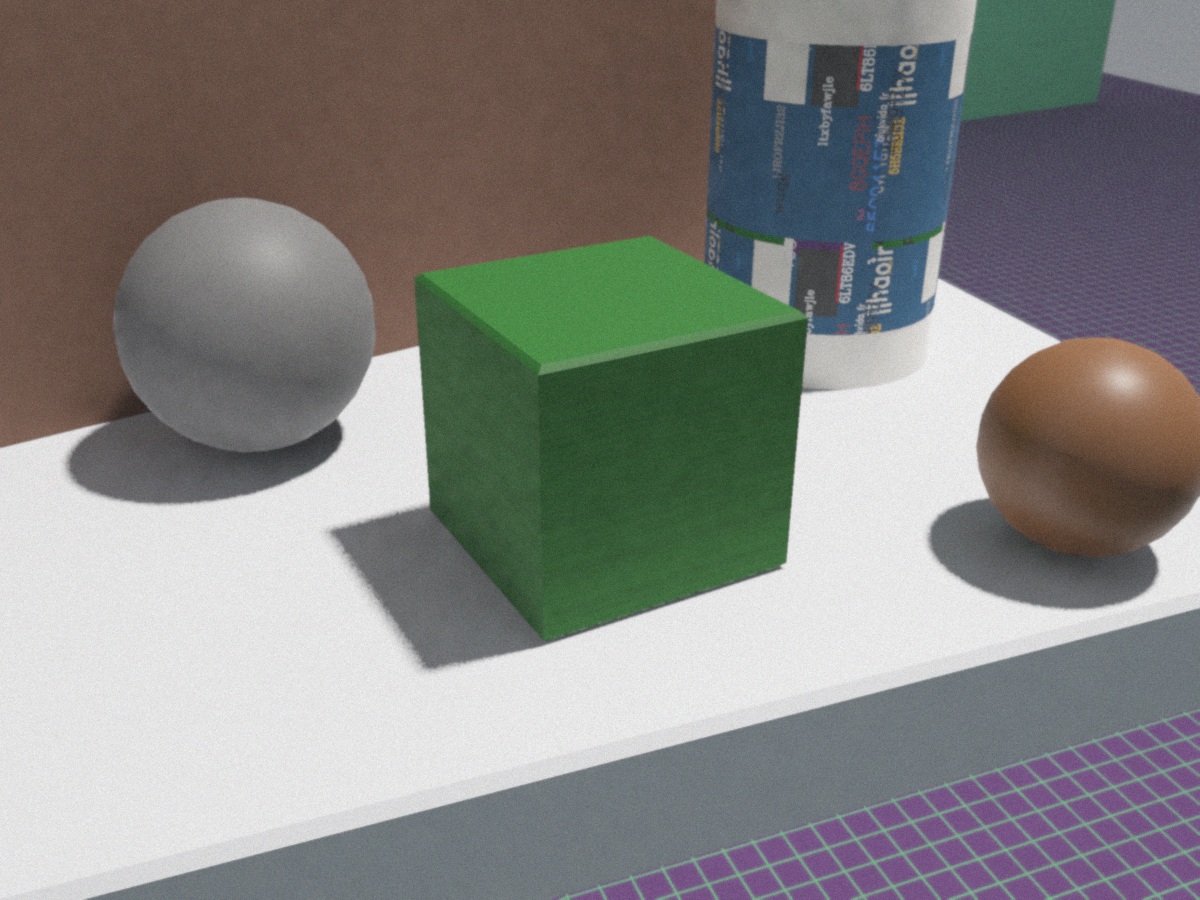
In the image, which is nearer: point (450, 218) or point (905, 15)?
point (905, 15)

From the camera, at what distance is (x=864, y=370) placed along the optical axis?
1.024 ft

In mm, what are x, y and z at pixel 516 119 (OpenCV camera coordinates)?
(-23, -90, 330)

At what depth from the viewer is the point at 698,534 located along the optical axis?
0.22m

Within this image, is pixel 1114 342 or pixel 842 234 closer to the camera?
pixel 1114 342

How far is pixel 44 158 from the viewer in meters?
0.26

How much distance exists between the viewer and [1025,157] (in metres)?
4.25

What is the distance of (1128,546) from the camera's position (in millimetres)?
226

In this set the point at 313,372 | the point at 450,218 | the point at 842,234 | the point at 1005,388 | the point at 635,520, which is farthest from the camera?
the point at 450,218

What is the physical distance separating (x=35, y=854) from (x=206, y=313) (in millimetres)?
114

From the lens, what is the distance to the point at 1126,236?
340.9cm

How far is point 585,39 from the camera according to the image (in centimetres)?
33.3

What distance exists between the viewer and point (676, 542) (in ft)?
0.72

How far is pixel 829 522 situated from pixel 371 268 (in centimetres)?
14.3

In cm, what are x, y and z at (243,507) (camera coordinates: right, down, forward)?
(-7.6, 1.2, 25.7)

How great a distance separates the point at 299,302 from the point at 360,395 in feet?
0.20

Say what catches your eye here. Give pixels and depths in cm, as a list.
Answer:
- ball [244,325]: 24.6 cm
